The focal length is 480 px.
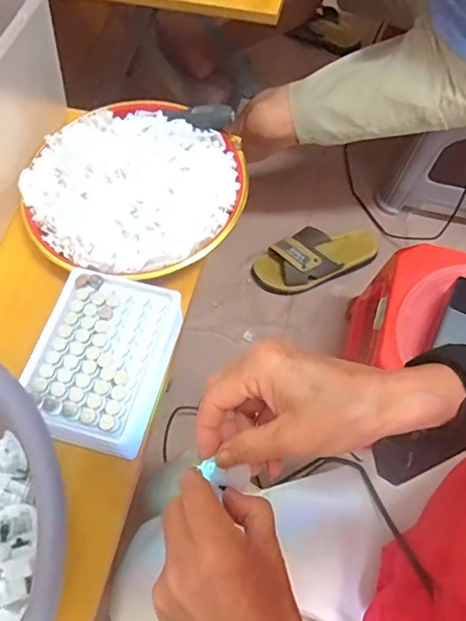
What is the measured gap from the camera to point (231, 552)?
226 mm

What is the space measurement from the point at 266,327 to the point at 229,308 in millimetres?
86

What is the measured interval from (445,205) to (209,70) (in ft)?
2.293

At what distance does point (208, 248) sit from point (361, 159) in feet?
2.331

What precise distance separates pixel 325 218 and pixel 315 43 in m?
0.579

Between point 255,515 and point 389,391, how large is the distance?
0.103 m

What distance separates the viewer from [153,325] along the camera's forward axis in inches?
15.80

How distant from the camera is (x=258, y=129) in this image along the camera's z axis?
80.1 cm

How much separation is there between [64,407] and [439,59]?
74.1cm

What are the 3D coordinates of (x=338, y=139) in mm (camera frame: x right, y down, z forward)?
(177, -287, 814)

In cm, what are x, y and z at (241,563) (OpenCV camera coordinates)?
(0.4, 11.8, 22.5)

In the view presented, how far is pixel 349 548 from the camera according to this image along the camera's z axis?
380mm

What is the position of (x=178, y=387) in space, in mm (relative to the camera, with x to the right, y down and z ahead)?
(-105, 146, 921)

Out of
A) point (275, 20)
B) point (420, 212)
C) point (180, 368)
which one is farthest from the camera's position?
point (420, 212)

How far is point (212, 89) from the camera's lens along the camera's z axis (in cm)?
129.2

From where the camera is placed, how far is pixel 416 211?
1098mm

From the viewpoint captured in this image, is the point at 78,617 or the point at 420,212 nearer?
the point at 78,617

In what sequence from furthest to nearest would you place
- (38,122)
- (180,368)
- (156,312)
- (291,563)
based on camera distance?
(180,368) → (38,122) → (156,312) → (291,563)

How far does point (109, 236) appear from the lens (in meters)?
0.454

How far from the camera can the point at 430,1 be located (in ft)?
2.511

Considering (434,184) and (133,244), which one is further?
(434,184)

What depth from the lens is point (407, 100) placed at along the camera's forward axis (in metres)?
0.754

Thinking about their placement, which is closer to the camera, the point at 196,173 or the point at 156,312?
the point at 156,312
